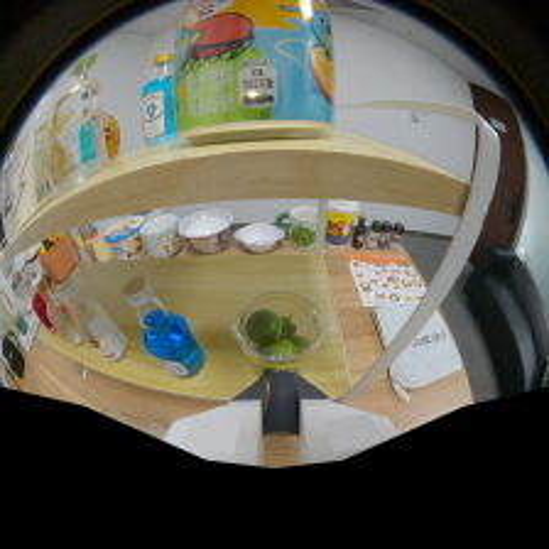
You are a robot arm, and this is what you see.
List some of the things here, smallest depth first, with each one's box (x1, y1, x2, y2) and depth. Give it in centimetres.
blue liquid bottle: [123, 277, 203, 380], 13.2 cm
orange sticker sheet: [346, 252, 426, 306], 48.2 cm
green mug: [274, 206, 319, 250], 52.1 cm
small dark bottle: [390, 223, 404, 250], 53.6 cm
small dark bottle: [377, 221, 392, 248], 54.2 cm
small dark bottle: [365, 221, 382, 250], 54.9 cm
small dark bottle: [353, 216, 368, 250], 55.5 cm
white patterned bowl: [235, 223, 284, 252], 58.0 cm

